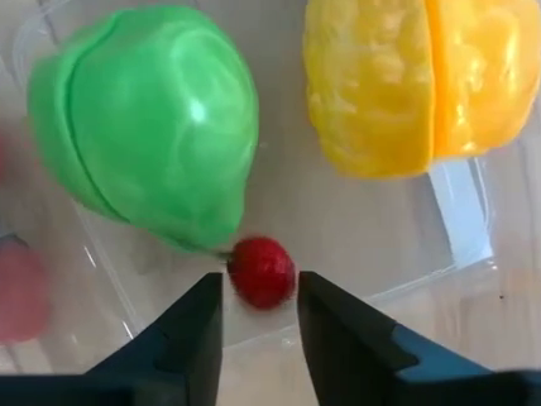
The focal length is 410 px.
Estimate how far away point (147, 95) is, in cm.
8.0
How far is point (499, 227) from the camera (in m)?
0.128
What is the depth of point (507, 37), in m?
0.074
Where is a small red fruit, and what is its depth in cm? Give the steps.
Pixel: (259, 268)
Edge pixels: (245, 238), (278, 305)
Size in pixels = √((278 − 245)² + (305 − 238)²) = 75 px
Physical size ≈ 2.2 cm
Distance = focal length × physical size / size in pixels = 410 × 2.2 / 75 = 12.0 cm
